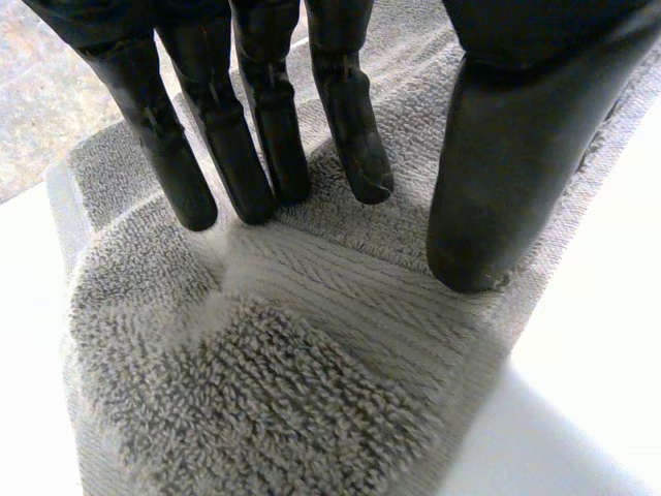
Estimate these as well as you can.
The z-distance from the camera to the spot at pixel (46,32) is 50.8 centimeters.
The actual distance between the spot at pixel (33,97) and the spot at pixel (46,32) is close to 8.3 centimeters.
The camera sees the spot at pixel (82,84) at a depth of 54.4 centimeters.
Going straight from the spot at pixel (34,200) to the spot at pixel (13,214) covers 2.7 centimeters.
